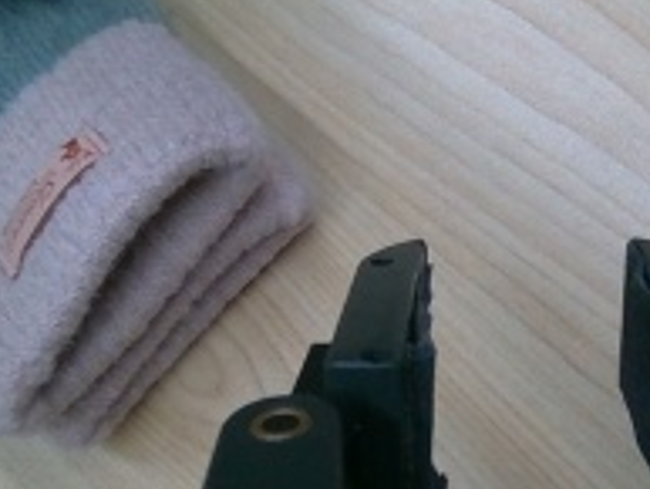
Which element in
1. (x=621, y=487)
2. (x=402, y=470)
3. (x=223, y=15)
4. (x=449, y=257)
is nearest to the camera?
(x=402, y=470)

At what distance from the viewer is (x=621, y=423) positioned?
0.15 metres

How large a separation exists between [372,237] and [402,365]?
10.5 cm

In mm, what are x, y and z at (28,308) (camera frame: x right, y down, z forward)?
(-55, 12, 152)

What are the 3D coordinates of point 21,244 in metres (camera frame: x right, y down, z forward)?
(-0.058, 0.000, 0.157)

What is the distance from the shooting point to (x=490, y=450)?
0.15 m

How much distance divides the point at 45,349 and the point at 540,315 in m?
0.10

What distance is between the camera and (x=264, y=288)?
179mm

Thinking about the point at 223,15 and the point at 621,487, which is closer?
the point at 621,487

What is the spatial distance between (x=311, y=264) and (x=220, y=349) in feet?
0.09

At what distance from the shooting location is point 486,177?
0.569ft

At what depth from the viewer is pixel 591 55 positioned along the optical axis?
17.6 centimetres

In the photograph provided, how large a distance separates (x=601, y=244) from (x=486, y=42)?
6.2 cm

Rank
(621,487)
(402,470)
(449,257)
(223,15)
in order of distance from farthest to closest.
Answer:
(223,15), (449,257), (621,487), (402,470)

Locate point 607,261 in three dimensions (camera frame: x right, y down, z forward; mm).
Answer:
(65, 4, 159)

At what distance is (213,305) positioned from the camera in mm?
174

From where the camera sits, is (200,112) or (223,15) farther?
(223,15)

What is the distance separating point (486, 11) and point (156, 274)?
10.5 centimetres

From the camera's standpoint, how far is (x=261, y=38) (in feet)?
0.67

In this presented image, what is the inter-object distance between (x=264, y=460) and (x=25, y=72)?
0.509 feet

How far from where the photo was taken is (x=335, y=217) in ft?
0.59

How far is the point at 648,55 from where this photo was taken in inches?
6.78
